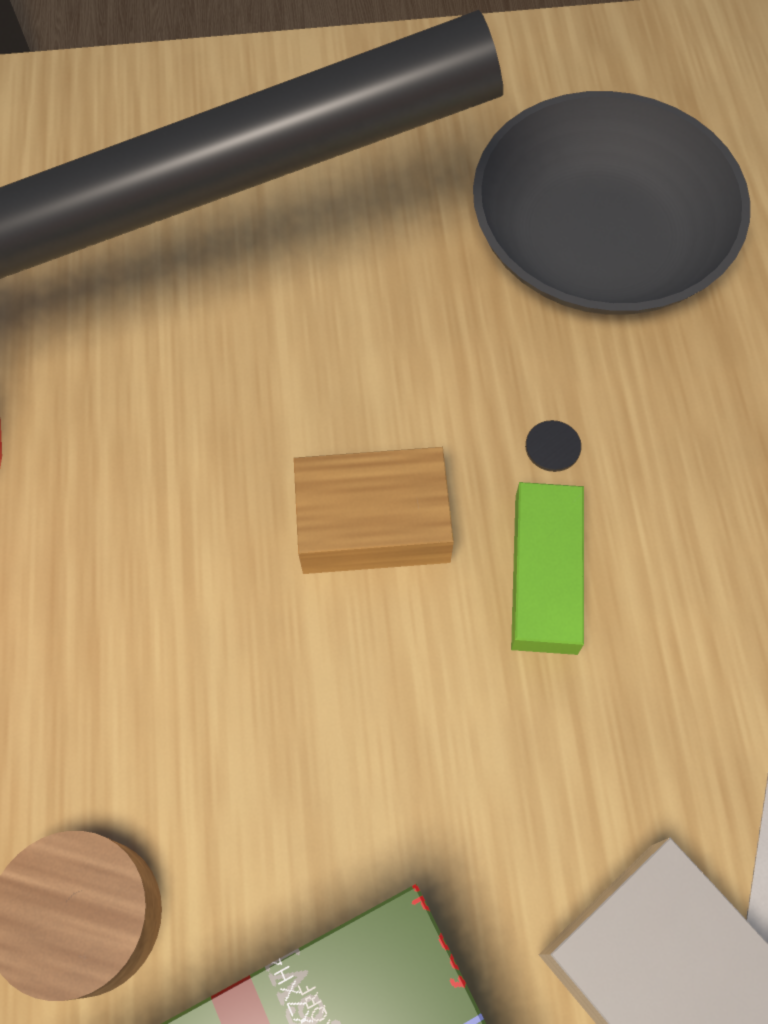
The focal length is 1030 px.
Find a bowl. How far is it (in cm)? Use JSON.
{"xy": [611, 202], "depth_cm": 38.8}
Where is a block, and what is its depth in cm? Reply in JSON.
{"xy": [548, 569], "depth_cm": 32.1}
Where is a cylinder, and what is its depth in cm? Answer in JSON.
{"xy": [76, 916], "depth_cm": 27.3}
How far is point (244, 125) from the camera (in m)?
0.263
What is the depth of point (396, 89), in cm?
26.1
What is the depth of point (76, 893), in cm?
27.5
